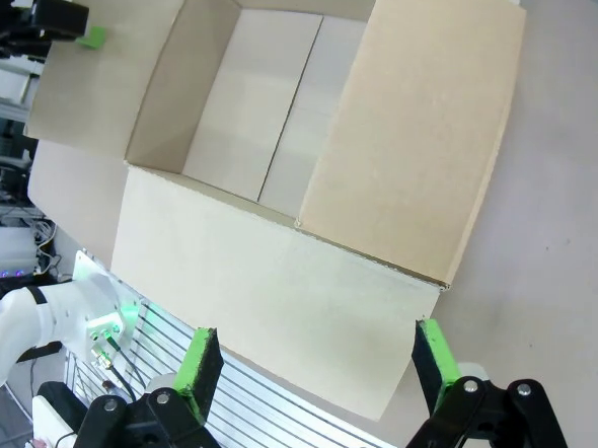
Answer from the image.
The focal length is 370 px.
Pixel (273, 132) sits 419 mm from the camera.
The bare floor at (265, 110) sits 424 mm from the camera.
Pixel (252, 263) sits 322 mm from the camera.
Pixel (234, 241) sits 329 mm from the camera.
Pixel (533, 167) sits 319 mm from the camera.
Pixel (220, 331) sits 339 mm from the camera.
